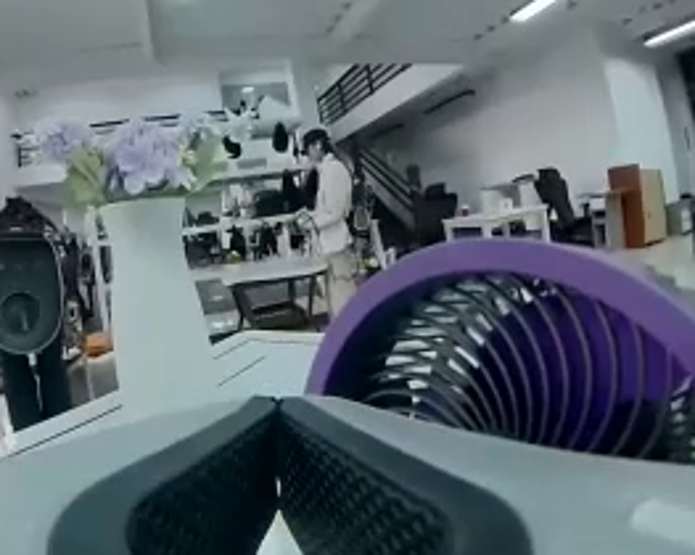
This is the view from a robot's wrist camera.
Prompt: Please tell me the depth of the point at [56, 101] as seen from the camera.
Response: Roughly 415.3 centimetres.

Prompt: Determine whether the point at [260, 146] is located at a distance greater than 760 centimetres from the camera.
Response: no

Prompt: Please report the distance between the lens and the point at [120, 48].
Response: The depth is 310.5 centimetres.

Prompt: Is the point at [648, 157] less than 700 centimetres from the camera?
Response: yes

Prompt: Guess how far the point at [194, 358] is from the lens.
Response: Somewhere near 34.8 centimetres.

